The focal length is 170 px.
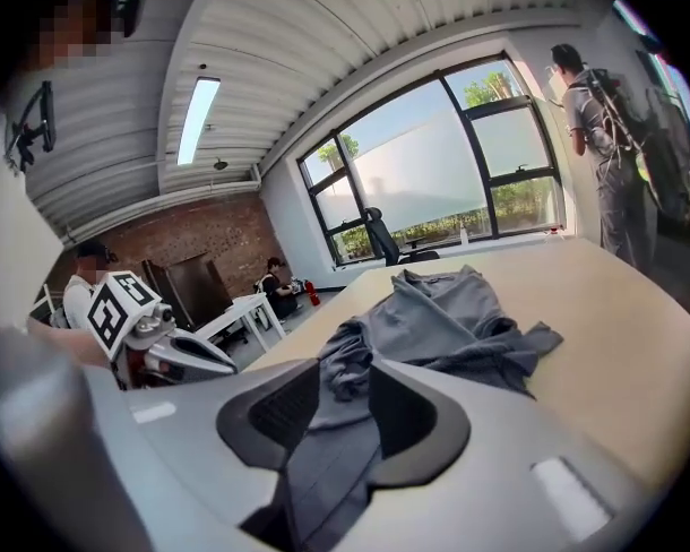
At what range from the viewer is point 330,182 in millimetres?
2584

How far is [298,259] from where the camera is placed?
338.0 cm

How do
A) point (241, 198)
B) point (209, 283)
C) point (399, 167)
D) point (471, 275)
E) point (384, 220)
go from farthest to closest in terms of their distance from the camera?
point (241, 198)
point (384, 220)
point (399, 167)
point (209, 283)
point (471, 275)

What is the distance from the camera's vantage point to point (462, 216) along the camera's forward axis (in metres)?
1.82

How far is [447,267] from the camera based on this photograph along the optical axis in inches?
22.39

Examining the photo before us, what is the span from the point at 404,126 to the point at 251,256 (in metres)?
3.25

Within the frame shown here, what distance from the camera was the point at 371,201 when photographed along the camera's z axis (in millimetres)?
2398

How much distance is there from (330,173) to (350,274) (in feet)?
5.59

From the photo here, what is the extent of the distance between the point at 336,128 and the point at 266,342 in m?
3.26

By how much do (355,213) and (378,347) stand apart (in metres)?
2.57

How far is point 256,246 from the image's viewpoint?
122.72 inches

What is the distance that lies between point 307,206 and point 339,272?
4.217 feet

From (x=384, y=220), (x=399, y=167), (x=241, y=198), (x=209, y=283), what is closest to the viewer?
(x=209, y=283)

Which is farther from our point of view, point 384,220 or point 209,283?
point 384,220

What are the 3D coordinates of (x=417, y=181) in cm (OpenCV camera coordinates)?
(93.6, -121.9, 193.8)

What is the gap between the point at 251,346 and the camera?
6.785ft

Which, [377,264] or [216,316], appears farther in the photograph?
[377,264]

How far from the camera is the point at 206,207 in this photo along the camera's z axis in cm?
242.2

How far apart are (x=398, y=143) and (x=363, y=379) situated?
2.57 m

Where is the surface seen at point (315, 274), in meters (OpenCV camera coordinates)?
(-0.580, -0.034, 3.272)

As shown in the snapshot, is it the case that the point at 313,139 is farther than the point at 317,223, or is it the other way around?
the point at 317,223

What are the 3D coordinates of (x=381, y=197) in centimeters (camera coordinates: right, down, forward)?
(52.4, -112.7, 229.0)

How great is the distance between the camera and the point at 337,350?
342 mm
